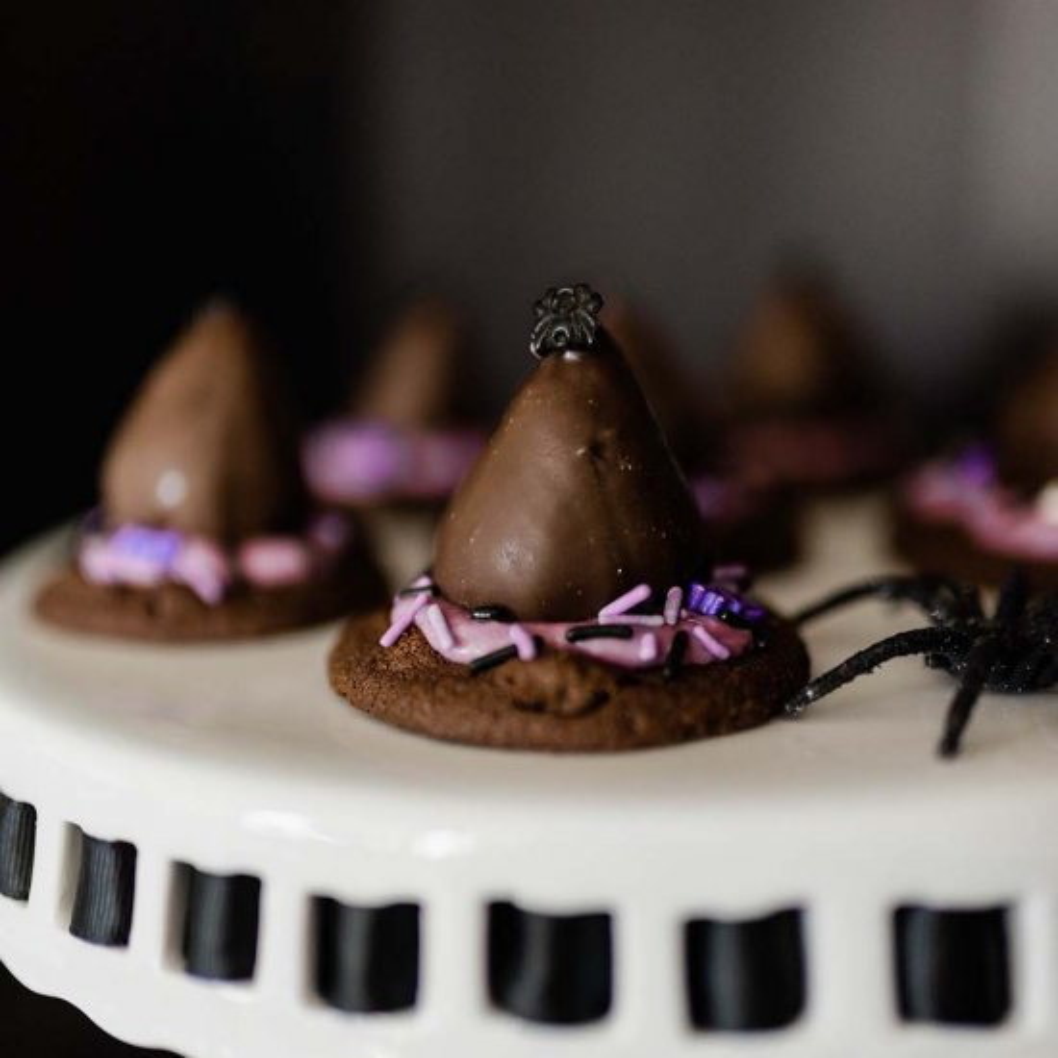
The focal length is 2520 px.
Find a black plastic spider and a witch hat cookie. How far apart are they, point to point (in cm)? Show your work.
Black plastic spider: pixel (564, 320), depth ≈ 22.8 cm
Witch hat cookie: pixel (574, 583), depth ≈ 22.5 cm
Gap in the image plane ≈ 2.4 cm
Depth gap = 22.8 − 22.5 = 0.3 cm
Distance = √(gap in the image plane² + depth gap²) = √(2.4² + 0.3²) = 2.4 cm
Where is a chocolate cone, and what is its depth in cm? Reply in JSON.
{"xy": [568, 497], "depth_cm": 22.6}
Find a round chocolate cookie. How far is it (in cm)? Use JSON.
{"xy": [562, 693], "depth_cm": 21.9}
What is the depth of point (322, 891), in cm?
20.8
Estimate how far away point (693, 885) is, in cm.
20.1
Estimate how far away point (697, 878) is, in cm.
20.1
